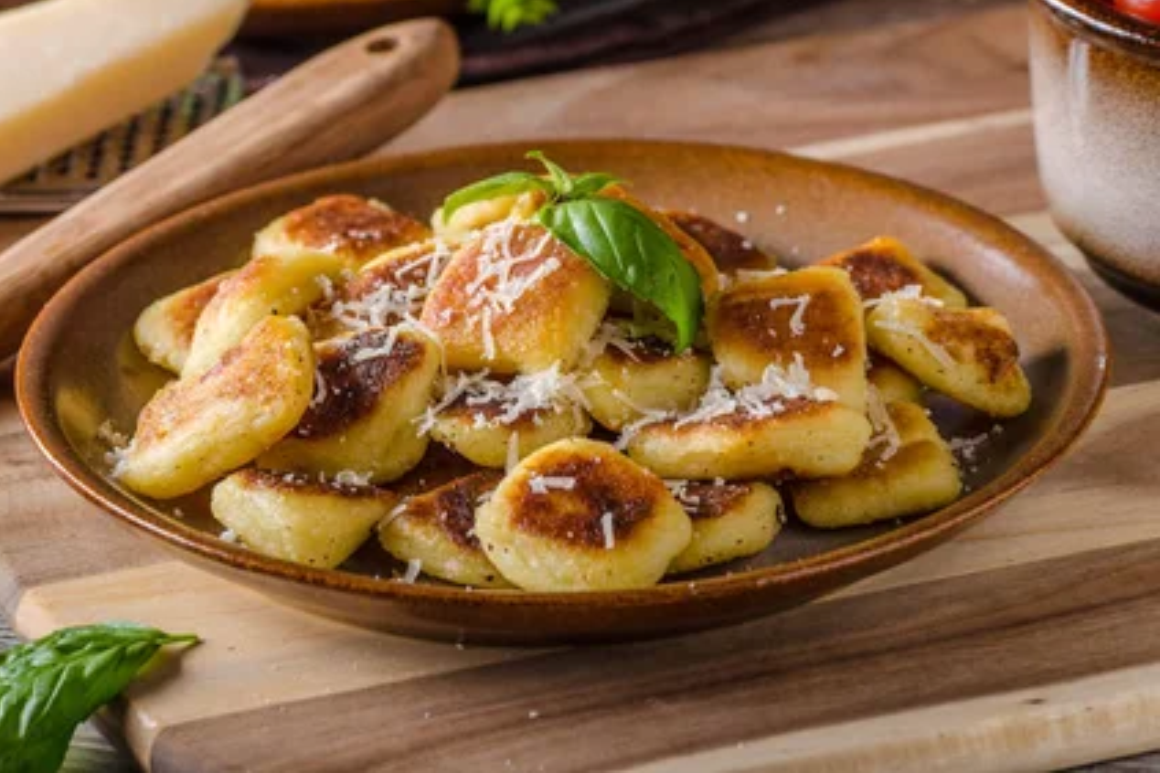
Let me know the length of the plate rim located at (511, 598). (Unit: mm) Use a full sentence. Measured along its longest side, the plate rim located at (511, 598) is about 216 millimetres.
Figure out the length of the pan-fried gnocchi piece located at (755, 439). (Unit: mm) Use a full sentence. The longest side of the pan-fried gnocchi piece located at (755, 439) is approximately 50 millimetres.
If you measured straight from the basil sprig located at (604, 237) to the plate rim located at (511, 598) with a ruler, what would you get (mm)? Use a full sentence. The estimated distance from the plate rim located at (511, 598) to the basil sprig located at (604, 237) is 89 millimetres.
